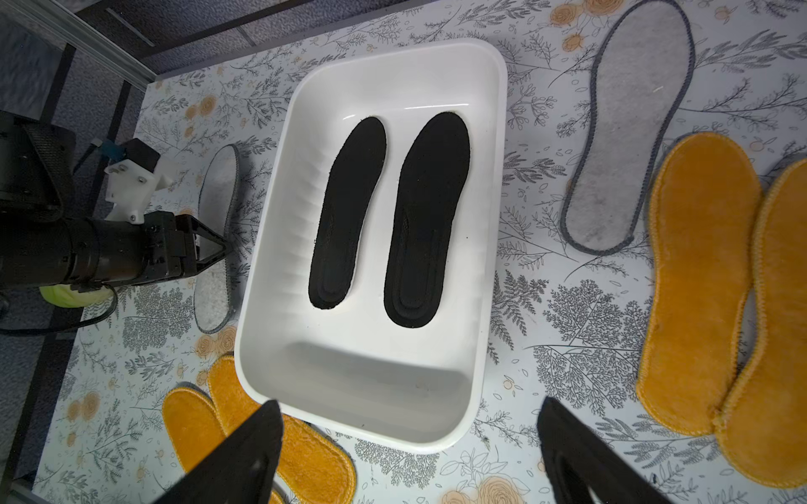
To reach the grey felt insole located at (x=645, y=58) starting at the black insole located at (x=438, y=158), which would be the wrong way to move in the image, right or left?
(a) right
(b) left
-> (b) left
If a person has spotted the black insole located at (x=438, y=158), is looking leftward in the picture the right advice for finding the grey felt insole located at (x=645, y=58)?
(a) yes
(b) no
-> (b) no
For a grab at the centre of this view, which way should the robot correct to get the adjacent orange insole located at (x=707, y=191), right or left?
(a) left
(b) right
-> (b) right
